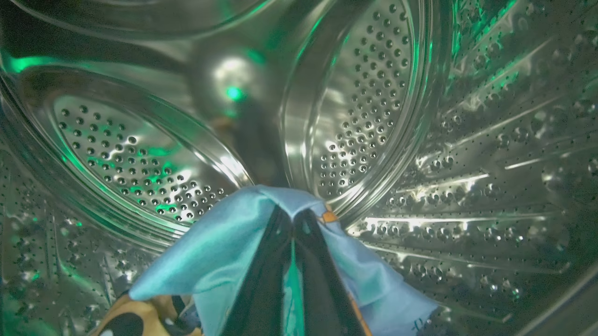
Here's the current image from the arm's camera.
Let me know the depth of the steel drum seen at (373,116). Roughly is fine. 330mm.
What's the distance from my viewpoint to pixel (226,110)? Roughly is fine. 280mm.
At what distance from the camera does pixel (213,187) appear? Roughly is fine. 339mm.
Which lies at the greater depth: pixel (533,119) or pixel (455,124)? Pixel (455,124).
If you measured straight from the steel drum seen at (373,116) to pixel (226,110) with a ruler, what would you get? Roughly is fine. 205mm.
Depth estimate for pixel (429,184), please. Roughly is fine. 295mm.
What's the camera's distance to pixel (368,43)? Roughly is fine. 293mm.
